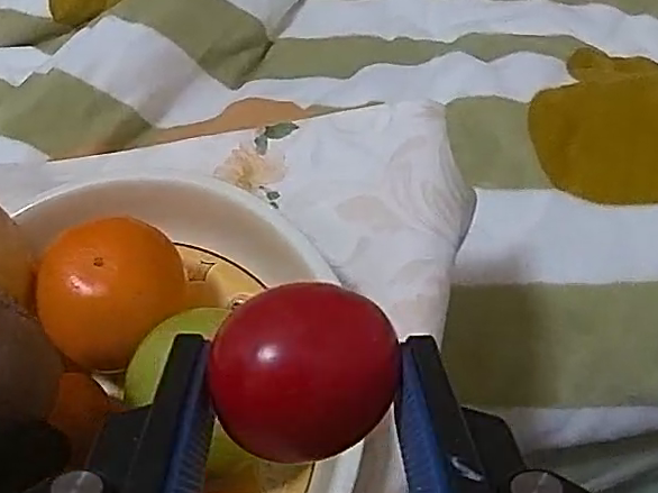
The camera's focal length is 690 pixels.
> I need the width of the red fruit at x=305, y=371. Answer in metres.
0.031
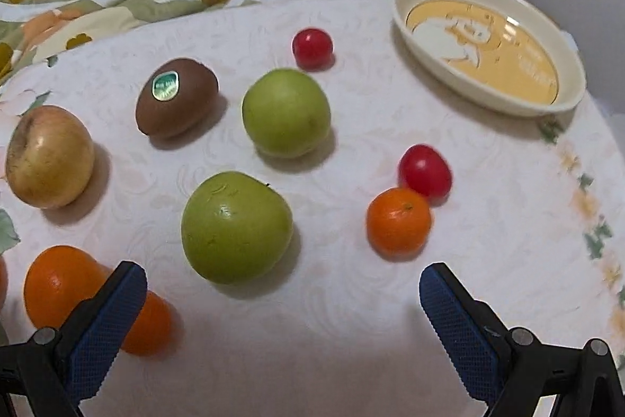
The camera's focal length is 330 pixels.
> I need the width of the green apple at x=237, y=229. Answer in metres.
0.051
